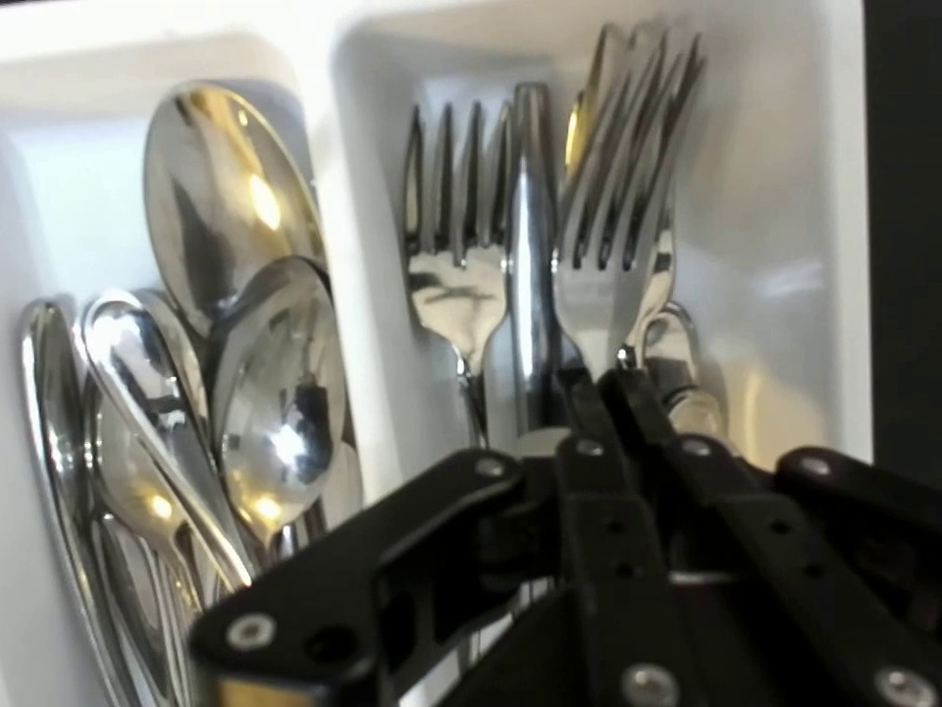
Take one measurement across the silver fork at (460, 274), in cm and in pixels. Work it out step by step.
Real size ≈ 2.3 cm
Edge pixels: (407, 273), (504, 275)
Size in the image = √((504 - 407)² + (275 - 273)²) = 97 px
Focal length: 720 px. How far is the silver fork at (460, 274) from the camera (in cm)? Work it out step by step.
Distance from the camera = focal length × real size / size in the image = 720 × 2.3 / 97 = 17.1 cm
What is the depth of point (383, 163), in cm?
16.3
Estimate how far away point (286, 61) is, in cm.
13.5
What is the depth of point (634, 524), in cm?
9.8
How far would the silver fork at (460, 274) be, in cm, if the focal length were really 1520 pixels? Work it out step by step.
Distance from the camera = focal length × real size / size in the image = 1520 × 2.3 / 97 = 36.0 cm
